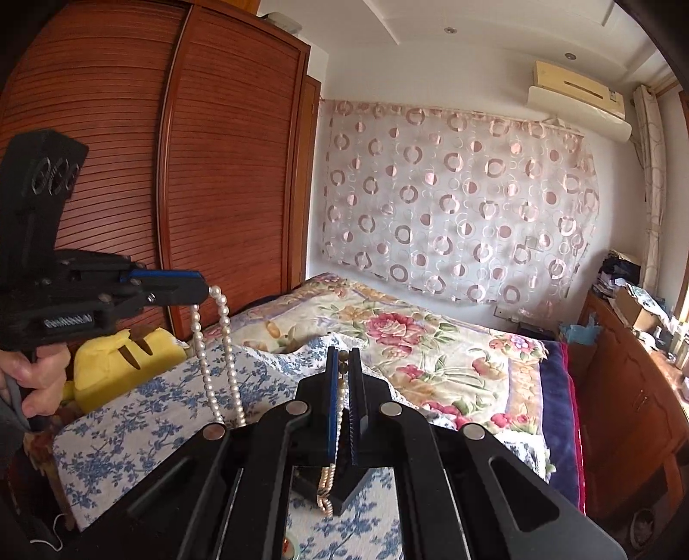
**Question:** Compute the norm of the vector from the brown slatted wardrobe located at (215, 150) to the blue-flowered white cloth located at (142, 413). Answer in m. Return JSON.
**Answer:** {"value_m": 0.936}

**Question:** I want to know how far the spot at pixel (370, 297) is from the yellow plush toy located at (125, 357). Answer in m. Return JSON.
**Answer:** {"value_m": 1.212}

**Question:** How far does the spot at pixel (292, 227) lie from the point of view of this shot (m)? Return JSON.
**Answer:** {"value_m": 1.418}

